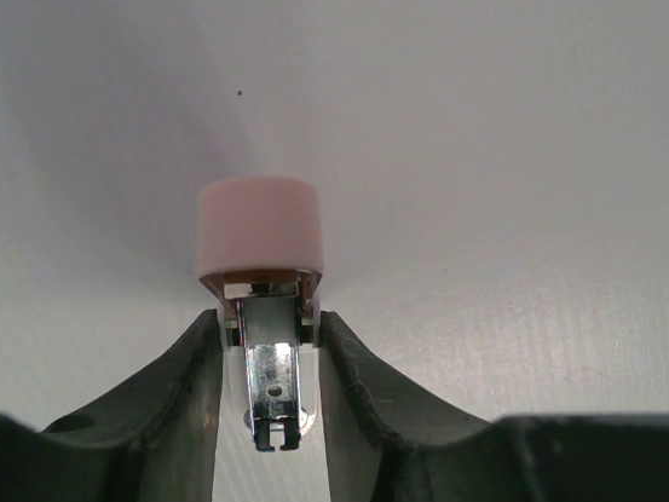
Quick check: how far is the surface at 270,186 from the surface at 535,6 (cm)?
About 8.4cm.
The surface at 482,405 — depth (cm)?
About 17.8cm.
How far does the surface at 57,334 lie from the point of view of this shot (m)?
It's about 0.155m away.
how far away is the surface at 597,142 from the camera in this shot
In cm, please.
The surface at 597,142 sits about 15.4cm away.
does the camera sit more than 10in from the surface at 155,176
no
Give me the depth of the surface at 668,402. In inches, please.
The surface at 668,402 sits about 7.3in away.
